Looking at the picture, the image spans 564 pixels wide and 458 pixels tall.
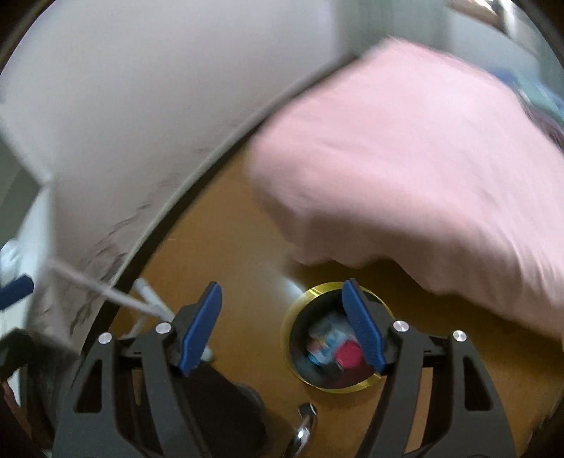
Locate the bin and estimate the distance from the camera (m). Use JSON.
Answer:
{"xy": [338, 388], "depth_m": 0.349}

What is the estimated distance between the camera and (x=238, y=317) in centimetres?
69.7

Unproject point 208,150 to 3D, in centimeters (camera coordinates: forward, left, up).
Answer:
(99.5, 37.2, 41.2)

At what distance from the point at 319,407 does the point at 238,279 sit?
0.532 meters

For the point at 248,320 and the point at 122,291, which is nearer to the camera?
the point at 248,320

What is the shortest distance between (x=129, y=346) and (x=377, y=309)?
0.110 m

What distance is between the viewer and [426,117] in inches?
18.28

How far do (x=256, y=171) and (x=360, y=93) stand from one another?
435 millimetres

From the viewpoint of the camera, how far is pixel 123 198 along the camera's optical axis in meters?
0.707

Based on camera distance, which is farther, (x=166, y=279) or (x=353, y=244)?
(x=166, y=279)

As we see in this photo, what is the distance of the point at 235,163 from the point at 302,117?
716 mm

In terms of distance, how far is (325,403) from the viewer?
0.497m

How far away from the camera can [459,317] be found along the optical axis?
1.700 ft

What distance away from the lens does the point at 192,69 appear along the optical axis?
68.6cm

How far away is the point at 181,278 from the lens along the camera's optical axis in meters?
0.819

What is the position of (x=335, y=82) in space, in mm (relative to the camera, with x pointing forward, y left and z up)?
(619, -190, 529)

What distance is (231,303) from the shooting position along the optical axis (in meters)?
0.728

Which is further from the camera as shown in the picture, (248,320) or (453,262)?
(248,320)
